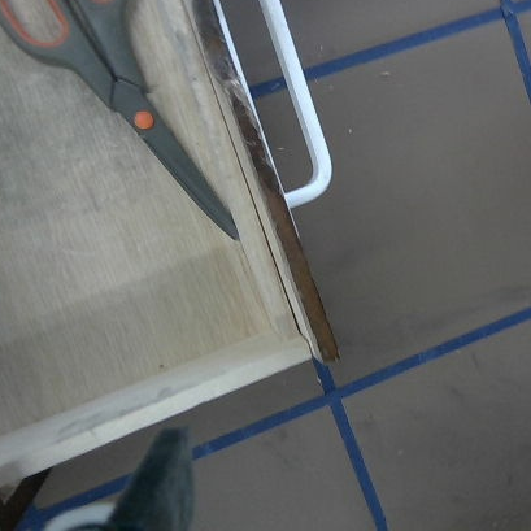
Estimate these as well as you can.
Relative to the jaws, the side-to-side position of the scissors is 0.133 m left.
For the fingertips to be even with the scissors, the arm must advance 0.160 m.
